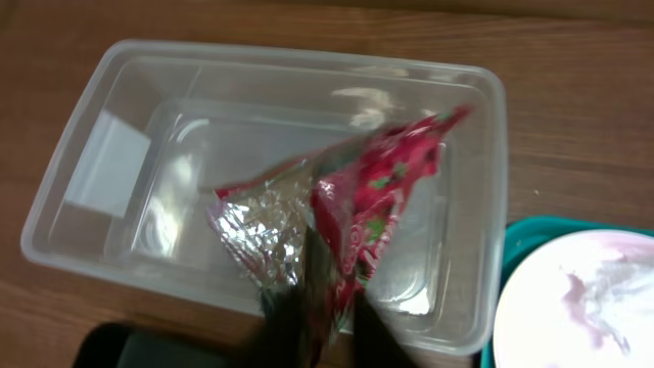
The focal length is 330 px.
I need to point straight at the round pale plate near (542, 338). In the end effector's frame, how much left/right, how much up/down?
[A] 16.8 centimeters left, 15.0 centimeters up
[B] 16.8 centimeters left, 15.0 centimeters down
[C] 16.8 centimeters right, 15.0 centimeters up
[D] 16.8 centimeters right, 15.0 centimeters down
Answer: [D] 16.8 centimeters right, 15.0 centimeters down
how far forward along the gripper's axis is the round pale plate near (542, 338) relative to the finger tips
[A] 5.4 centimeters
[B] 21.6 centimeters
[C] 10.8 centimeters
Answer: [C] 10.8 centimeters
